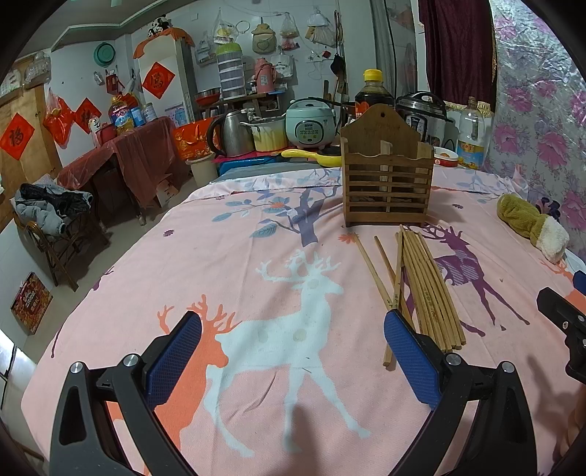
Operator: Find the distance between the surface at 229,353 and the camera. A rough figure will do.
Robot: 0.18 m
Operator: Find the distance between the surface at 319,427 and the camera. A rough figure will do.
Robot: 0.13 m
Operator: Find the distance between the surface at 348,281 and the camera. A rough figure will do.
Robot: 0.25 m
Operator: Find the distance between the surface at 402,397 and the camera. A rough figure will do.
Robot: 0.14 m
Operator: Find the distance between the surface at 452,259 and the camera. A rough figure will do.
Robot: 0.26 m
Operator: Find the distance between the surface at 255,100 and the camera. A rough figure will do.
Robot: 1.71 m
